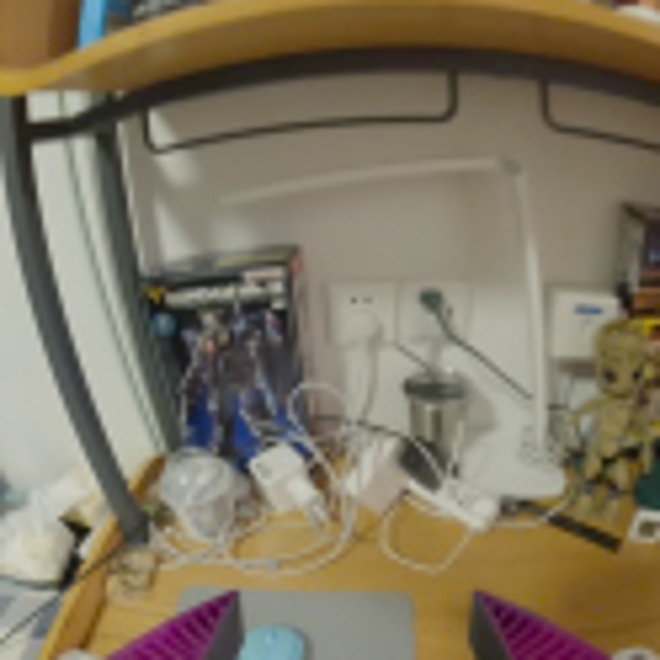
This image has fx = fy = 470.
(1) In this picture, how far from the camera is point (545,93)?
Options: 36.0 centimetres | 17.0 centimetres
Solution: 36.0 centimetres
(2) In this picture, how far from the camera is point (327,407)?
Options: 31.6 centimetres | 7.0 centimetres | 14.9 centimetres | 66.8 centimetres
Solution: 66.8 centimetres
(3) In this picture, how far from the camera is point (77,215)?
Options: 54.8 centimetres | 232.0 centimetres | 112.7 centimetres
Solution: 54.8 centimetres
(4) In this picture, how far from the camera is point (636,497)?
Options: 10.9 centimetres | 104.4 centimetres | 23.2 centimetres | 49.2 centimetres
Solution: 49.2 centimetres
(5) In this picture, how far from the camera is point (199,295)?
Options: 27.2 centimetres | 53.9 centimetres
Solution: 53.9 centimetres
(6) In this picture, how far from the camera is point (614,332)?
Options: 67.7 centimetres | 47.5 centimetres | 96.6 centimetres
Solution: 47.5 centimetres
